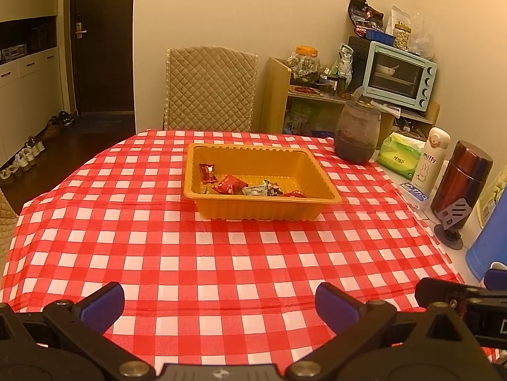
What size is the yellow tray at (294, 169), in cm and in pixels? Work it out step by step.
Physical span ≈ 27.8 cm
Edge pixels: (184, 180), (333, 186)
Span in the image = √((333 - 184)² + (186 - 180)²) = 149 px
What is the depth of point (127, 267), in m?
0.426
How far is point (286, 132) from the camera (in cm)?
138.9
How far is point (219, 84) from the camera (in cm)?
131.0
